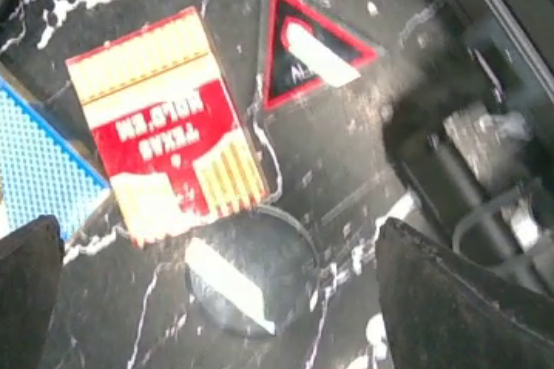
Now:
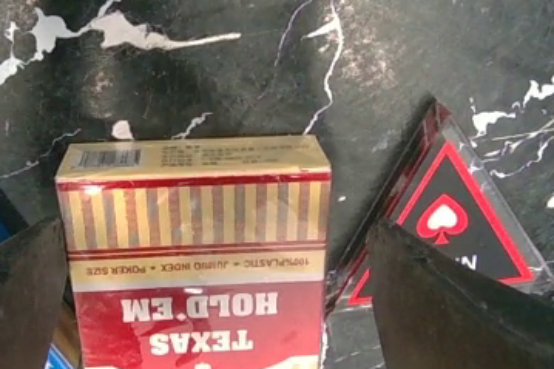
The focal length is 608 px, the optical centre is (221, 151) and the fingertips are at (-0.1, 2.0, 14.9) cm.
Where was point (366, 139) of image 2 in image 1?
[237, 8]
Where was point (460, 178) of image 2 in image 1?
[293, 5]
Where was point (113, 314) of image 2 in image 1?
[114, 135]
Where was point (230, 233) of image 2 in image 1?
[158, 62]
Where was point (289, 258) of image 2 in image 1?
[194, 66]
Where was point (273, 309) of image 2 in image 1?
[200, 104]
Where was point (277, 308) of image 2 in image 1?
[201, 102]
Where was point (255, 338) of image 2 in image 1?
[198, 129]
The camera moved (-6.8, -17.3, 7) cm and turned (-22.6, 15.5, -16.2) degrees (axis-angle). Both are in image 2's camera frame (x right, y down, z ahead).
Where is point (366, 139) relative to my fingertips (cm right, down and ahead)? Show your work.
Same point in image 1: (237, 8)
Lens distortion: small
Corrected for the turn = (237, 8) rotated by (22.6, -15.5, 16.2) degrees = (145, -306)
Parallax in y = -306 - 139 = -445 px
Pixels from centre = -306 - 151 = -457 px
Depth = (focal length · move down - pixels from centre · move ahead) / parallax = (608 · (-17.3) - (-457) · 7) / (-445) = (-10518.4 - (-3199)) / (-445) = -7319.4 / (-445) = 16.4 cm
Right of the camera = (x - centre x) · depth / focal length = (366 - 221) · 16.4 / 608 = 3.9 cm
Down from the camera = (y - centre y) · depth / focal length = (139 - 151) · 16.4 / 608 = -0.3 cm
Offset = (right, down, depth) - fingertips = (3.9, -0.3, 16.4) - (-0.1, 2.0, 14.9) = (4.0, -2.3, 1.5) cm
If I closed now, would that point be between the fingertips? no
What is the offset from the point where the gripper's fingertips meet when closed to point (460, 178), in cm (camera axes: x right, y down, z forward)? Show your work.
Same point in image 1: (293, 5)
Lens distortion: small
Corrected for the turn = (293, 5) rotated by (22.6, -15.5, 16.2) degrees = (210, -280)
Parallax in y = -280 - 178 = -458 px
Pixels from centre = -280 - 151 = -431 px
Depth = (focal length · move down - pixels from centre · move ahead) / parallax = (608 · (-17.3) - (-431) · 7) / (-458) = (-10518.4 - (-3017)) / (-458) = -7501.4 / (-458) = 16.4 cm
Right of the camera = (x - centre x) · depth / focal length = (460 - 221) · 16.4 / 608 = 6.4 cm
Down from the camera = (y - centre y) · depth / focal length = (178 - 151) · 16.4 / 608 = 0.7 cm
Offset = (right, down, depth) - fingertips = (6.4, 0.7, 16.4) - (-0.1, 2.0, 14.9) = (6.5, -1.3, 1.5) cm
If I closed now, would that point be between the fingertips? no
